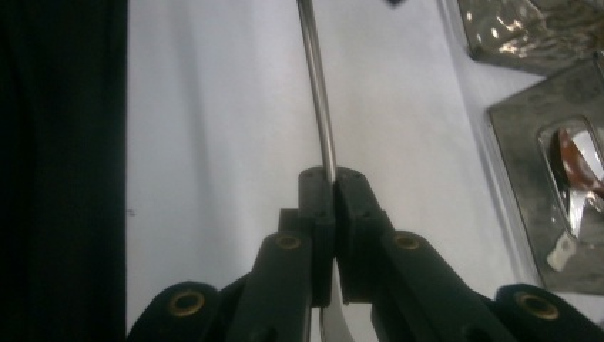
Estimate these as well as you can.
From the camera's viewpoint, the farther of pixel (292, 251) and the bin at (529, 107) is the bin at (529, 107).
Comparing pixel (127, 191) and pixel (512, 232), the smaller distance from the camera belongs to pixel (127, 191).
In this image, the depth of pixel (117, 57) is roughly 15.9 cm.
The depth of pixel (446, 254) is 20.1 cm.
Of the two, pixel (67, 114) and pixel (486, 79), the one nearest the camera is pixel (67, 114).
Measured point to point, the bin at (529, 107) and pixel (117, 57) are 27.1 cm apart.
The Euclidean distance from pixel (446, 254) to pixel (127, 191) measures 19.0 cm.
